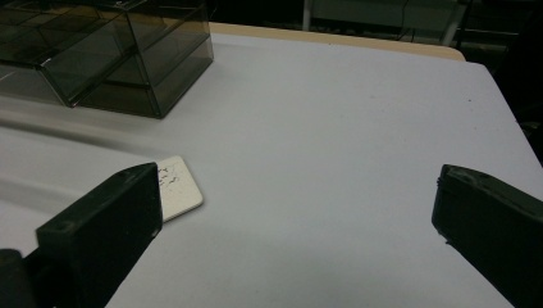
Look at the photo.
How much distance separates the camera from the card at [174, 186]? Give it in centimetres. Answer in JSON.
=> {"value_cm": 21.3}
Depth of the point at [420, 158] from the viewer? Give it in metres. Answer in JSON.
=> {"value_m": 0.237}
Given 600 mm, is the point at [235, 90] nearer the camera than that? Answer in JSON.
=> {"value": true}
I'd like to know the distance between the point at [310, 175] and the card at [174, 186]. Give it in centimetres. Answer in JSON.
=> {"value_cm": 10.7}
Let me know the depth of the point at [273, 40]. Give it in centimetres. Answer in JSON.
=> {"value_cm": 40.9}
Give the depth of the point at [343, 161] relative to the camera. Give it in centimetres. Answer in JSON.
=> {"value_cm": 23.6}
